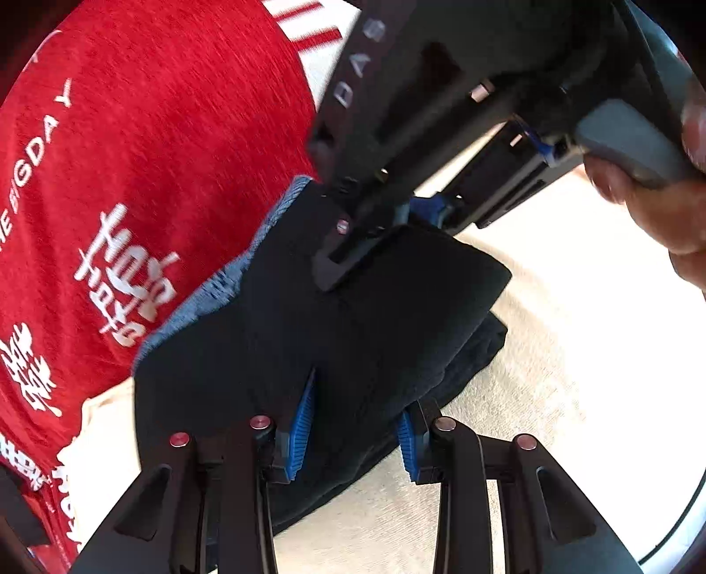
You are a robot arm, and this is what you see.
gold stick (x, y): no gold stick visible
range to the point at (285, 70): 187 millimeters
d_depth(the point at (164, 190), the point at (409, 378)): 114 millimeters
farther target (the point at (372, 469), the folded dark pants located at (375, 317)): the point at (372, 469)
